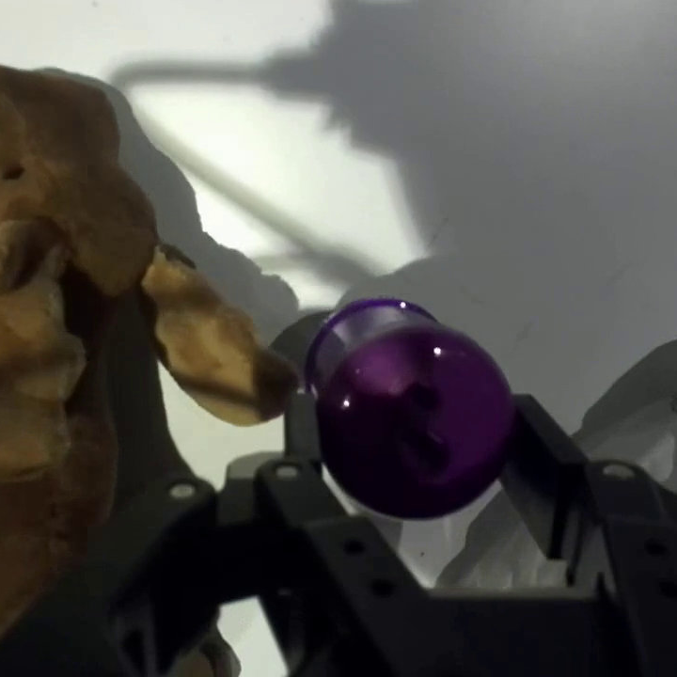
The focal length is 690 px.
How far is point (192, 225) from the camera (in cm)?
23.1
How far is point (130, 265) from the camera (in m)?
0.186
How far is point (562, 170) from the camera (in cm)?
22.1
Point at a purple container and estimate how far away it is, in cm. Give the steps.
Position in the image: (406, 384)
Edges: (318, 427), (507, 383)
Size in the image = sqrt((507 - 318)^2 + (427 - 383)^2) = 194 px
True size: about 4.2 cm
Depth = focal length * true size / size in the image = 690 * 4.2 / 194 = 14.9 cm
